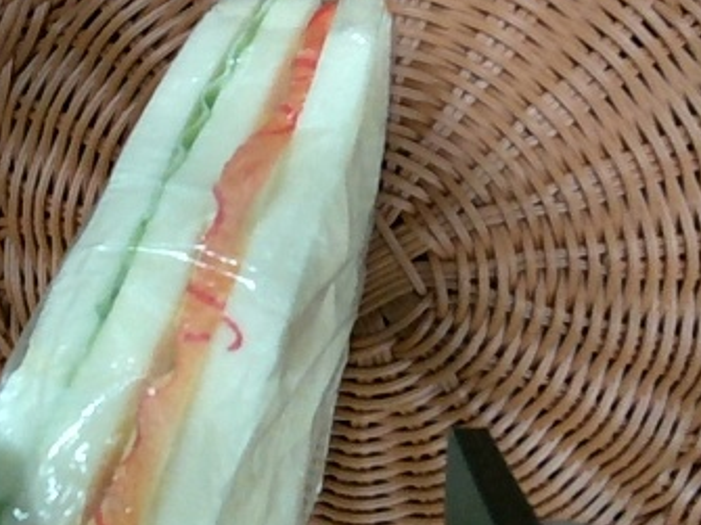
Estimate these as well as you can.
The spot at pixel (325, 80) and the sandwich seen at (197, 337) sit about 62 mm from each other.
The sandwich seen at (197, 337) lies at roughly 151 mm from the camera.
Between the spot at pixel (476, 371) and the spot at pixel (325, 80), the one closer to the camera is the spot at pixel (325, 80).
The estimated distance from the spot at pixel (561, 262) to the spot at pixel (476, 371) is 40 mm.
The distance from the spot at pixel (373, 369) to the spot at pixel (553, 262) is 60 mm.
